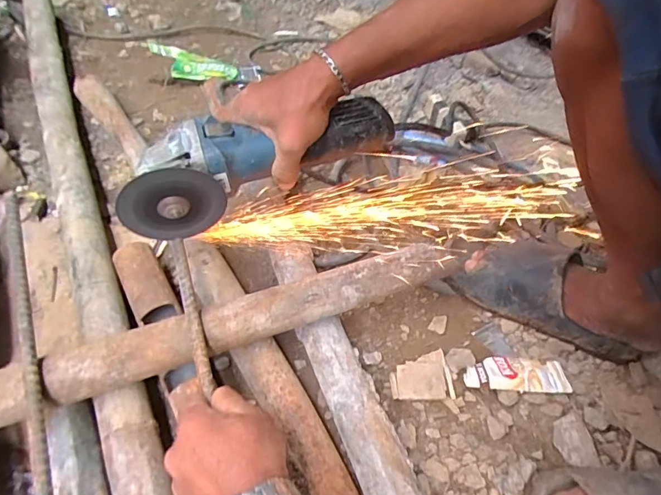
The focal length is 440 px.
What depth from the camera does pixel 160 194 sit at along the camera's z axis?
0.400 m

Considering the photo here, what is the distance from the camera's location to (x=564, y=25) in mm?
282

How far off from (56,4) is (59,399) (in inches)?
39.30

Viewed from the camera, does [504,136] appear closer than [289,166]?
No

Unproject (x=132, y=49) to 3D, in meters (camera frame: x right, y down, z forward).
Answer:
(-0.404, -0.406, 0.902)

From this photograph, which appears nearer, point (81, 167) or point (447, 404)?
point (447, 404)

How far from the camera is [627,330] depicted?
0.502m

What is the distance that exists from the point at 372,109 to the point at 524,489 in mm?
405

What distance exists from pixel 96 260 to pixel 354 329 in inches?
12.30

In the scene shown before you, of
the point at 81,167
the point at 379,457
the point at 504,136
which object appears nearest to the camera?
the point at 379,457

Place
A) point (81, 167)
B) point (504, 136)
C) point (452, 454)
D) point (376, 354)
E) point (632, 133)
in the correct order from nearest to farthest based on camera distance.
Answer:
point (632, 133) < point (452, 454) < point (376, 354) < point (81, 167) < point (504, 136)

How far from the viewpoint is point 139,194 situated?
1.287 feet

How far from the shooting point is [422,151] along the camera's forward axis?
2.466 feet

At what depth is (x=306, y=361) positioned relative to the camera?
511 millimetres

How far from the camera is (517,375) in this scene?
51.0cm

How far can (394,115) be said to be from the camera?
845 mm

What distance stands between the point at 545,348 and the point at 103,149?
0.717 m

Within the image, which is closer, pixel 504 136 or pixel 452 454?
pixel 452 454

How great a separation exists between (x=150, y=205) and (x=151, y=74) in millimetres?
560

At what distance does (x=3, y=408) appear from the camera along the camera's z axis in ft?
1.194

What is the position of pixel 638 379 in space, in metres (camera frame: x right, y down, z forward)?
(0.375, 0.161, 0.537)

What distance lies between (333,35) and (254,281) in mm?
709

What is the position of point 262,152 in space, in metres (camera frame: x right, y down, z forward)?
(-0.068, -0.095, 0.442)
